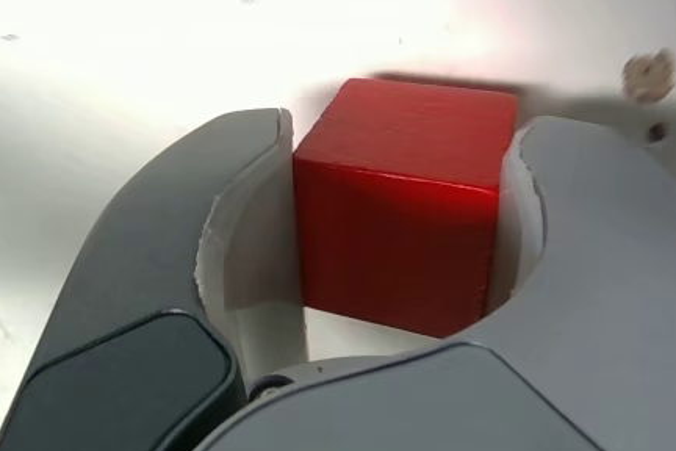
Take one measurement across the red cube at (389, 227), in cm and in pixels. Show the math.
Real size ≈ 5.5 cm
Edges: (375, 321), (413, 83)
Size in pixels = √((413 - 375)² + (321 - 83)²) = 241 px
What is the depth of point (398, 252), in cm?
11.9
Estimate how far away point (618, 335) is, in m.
0.062
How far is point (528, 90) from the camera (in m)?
0.149
